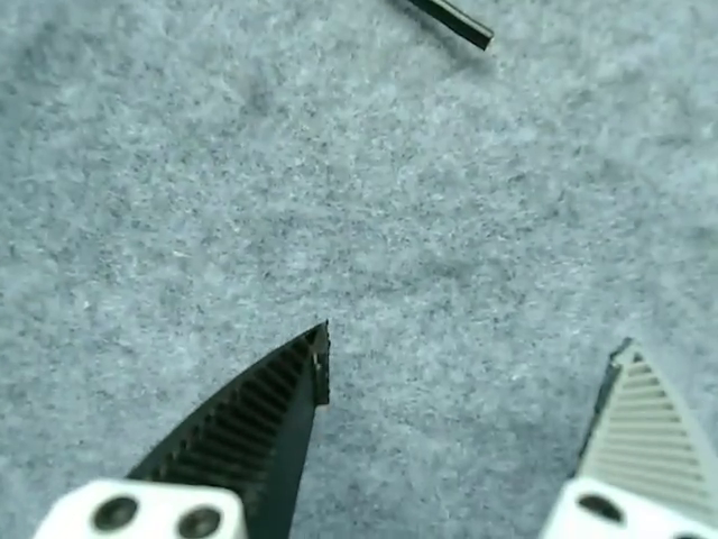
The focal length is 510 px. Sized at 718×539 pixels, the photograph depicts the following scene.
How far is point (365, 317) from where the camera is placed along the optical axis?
133 millimetres

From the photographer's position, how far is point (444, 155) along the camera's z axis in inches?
4.84

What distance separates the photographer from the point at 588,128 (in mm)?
119

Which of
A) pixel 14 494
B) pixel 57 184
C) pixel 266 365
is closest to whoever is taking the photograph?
pixel 266 365

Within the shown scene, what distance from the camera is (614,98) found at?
0.386 feet

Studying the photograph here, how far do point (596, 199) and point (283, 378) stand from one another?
8.5cm

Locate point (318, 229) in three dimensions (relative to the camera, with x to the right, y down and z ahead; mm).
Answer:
(-10, -10, 128)

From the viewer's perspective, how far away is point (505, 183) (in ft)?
0.41

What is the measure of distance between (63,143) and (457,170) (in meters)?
0.10

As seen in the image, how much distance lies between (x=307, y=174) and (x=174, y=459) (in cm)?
7.1

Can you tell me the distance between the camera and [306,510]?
148mm

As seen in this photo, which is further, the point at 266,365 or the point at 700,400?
the point at 700,400

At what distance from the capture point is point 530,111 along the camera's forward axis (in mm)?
120

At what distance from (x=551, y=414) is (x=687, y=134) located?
7.7cm

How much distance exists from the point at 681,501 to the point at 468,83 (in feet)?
0.30

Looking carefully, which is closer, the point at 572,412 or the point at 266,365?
the point at 266,365

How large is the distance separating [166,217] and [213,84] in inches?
1.39

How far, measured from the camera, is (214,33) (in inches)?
4.74

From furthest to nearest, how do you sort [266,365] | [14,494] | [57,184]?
1. [14,494]
2. [57,184]
3. [266,365]

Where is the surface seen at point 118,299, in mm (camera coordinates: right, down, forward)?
(-65, 8, 137)

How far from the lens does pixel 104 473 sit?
0.15 meters

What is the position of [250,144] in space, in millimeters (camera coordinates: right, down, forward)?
(-27, -31, 125)

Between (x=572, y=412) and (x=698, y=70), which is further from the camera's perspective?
(x=572, y=412)
